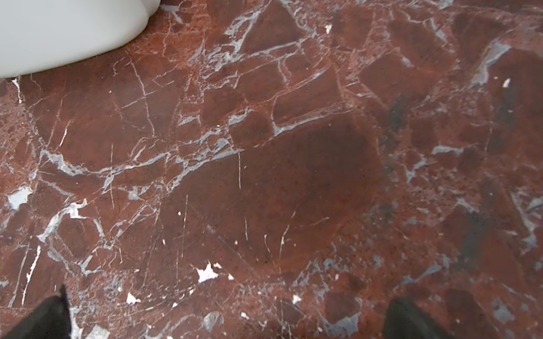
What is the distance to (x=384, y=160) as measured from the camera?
199mm

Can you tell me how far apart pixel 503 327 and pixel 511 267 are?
25 millimetres

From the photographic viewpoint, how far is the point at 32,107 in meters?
0.243

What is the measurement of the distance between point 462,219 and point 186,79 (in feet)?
0.595

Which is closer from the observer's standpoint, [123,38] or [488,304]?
[488,304]

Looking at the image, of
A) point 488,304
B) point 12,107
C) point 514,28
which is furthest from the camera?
point 12,107

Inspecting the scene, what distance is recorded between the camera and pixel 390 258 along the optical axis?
0.189m

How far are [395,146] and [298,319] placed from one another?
10.3 centimetres

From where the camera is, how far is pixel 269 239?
19.8cm

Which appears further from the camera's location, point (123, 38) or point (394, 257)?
point (123, 38)

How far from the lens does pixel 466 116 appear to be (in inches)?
7.80

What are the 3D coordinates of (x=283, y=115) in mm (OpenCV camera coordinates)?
(6, -33, 212)

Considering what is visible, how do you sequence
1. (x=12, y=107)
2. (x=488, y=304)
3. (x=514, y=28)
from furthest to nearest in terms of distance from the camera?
1. (x=12, y=107)
2. (x=514, y=28)
3. (x=488, y=304)

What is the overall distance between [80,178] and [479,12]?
0.277 m

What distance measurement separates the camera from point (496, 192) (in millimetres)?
189

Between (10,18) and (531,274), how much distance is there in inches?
12.01

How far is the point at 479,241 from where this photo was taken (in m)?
0.185

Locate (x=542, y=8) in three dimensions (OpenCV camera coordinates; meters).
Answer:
(0.153, -0.088, 0.205)

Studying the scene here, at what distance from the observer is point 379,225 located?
0.193 meters

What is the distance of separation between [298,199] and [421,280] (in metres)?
0.069

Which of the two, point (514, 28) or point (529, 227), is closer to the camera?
point (529, 227)

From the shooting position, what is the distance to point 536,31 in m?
0.202

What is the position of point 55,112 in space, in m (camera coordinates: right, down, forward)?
(-0.172, -0.042, 0.238)
